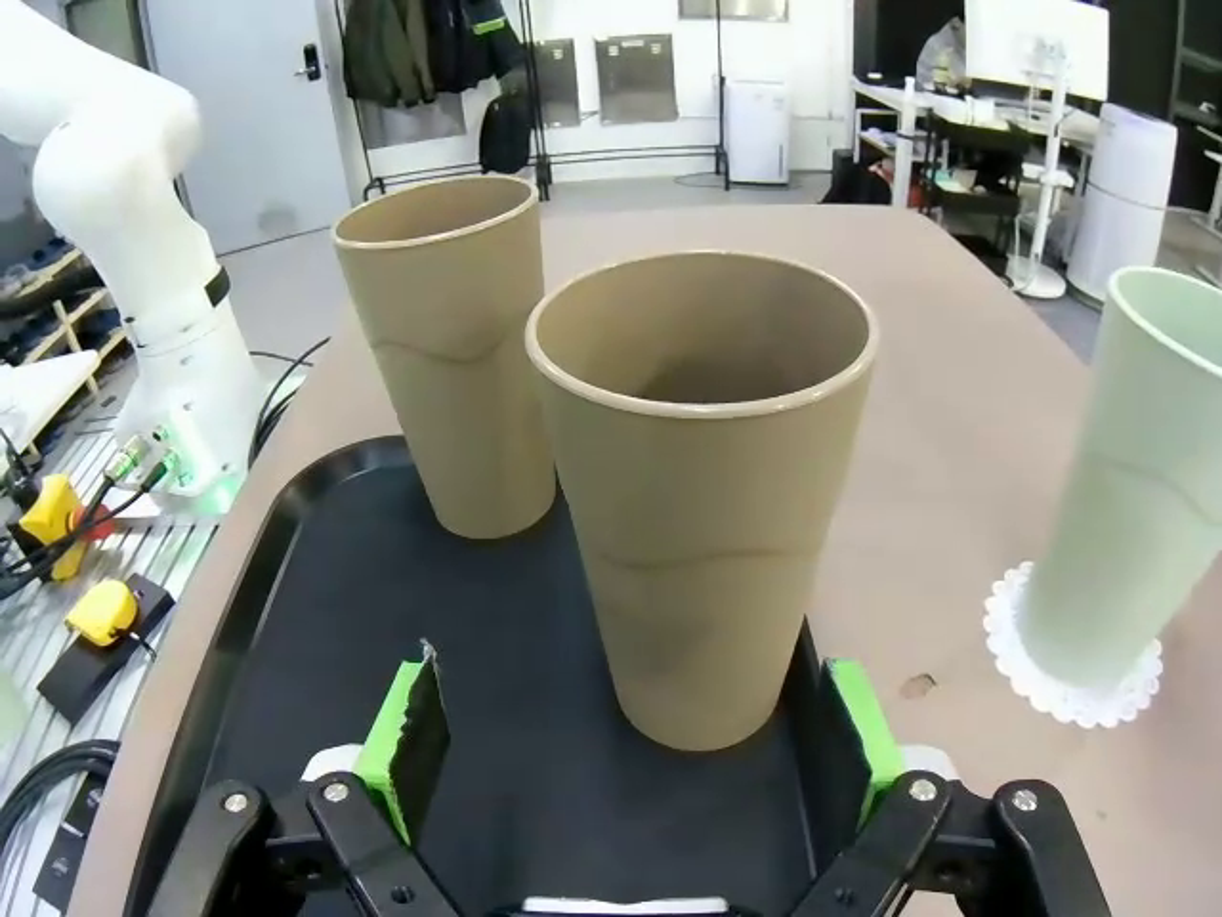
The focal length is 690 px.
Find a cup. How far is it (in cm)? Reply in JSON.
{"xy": [707, 373], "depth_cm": 21.8}
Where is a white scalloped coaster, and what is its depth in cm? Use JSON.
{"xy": [1093, 707], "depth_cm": 23.2}
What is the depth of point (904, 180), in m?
2.43
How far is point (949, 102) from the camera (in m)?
2.20
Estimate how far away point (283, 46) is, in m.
2.88
